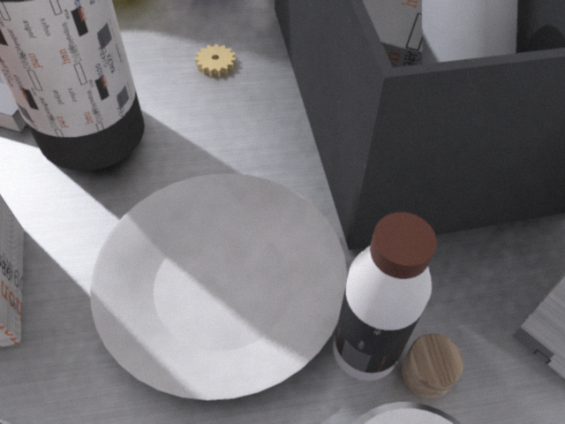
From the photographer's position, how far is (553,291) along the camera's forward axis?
1.066ft

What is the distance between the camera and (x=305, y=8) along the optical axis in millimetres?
439

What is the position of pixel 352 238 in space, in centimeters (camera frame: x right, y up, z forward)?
(5.2, -2.0, 40.9)

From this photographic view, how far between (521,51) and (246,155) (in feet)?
0.854

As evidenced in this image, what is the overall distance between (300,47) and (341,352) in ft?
0.871

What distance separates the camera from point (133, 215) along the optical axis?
1.350ft

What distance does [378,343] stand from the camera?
0.312 metres

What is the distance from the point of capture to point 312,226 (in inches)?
16.21

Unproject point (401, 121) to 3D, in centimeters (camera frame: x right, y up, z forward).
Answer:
(6.7, 5.1, 31.2)

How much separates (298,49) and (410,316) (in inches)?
11.39

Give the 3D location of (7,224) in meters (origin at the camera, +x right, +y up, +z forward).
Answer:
(-0.189, -0.009, 0.395)

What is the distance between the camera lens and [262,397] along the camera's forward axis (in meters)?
0.358

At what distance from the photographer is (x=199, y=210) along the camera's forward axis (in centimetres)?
42.8

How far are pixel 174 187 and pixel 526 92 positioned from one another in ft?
0.828

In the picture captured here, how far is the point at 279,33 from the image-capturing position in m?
0.567

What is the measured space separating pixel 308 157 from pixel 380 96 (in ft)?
0.602

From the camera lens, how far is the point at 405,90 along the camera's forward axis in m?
0.293
